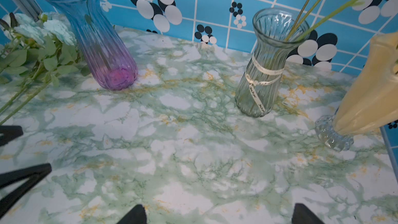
1. How much farther forward along the approach axis is the yellow vase at [385, 93] than the fingertips?
189mm
2. Gripper needs to go left or right to reach the yellow vase at [385, 93]?
right
